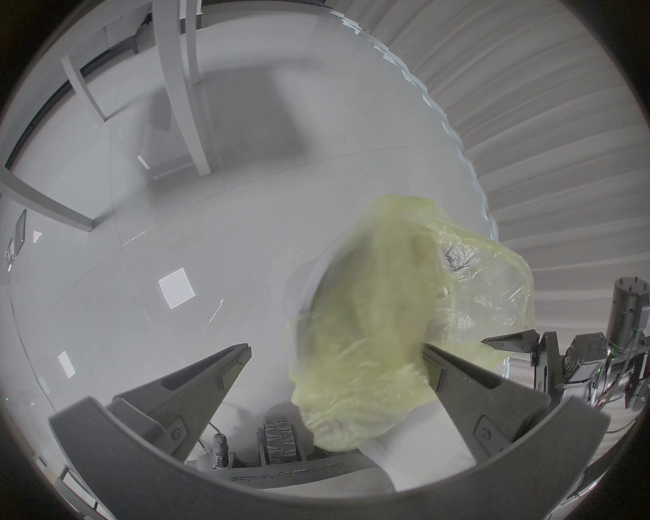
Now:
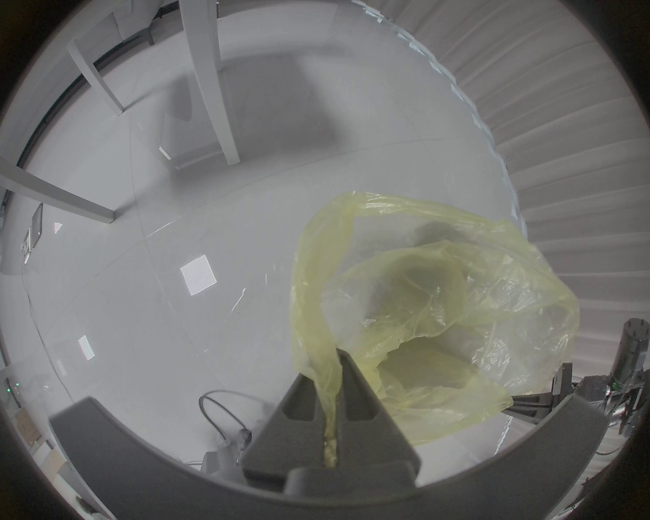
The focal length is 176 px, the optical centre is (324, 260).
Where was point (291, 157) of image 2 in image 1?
[260, 168]
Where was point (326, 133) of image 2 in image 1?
[294, 144]
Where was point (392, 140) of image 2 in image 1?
[359, 149]
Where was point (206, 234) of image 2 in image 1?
[179, 242]
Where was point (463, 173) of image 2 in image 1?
[431, 179]
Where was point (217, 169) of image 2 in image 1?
[190, 179]
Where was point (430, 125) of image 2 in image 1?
[398, 134]
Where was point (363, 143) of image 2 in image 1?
[329, 152]
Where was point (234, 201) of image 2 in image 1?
[205, 210]
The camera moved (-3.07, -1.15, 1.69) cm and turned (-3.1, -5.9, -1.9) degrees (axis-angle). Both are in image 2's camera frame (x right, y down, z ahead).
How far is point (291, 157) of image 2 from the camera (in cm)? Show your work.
Same point in image 1: (260, 168)
Lens distortion: too large to triangulate
Estimated depth ~ 34.8 cm
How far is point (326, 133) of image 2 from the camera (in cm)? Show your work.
Same point in image 1: (294, 144)
Lens distortion: too large to triangulate
Estimated depth ~ 37.2 cm
